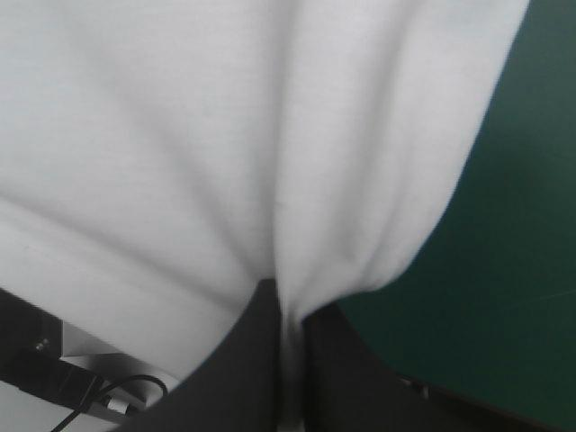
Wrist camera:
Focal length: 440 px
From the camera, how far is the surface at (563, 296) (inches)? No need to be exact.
6 inches.
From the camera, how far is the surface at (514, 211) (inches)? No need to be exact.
6 inches.
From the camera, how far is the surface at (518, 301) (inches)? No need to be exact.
6 inches.
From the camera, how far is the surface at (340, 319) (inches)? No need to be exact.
4 inches.
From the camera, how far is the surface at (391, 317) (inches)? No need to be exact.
7 inches.
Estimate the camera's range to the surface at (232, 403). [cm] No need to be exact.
7 centimetres.
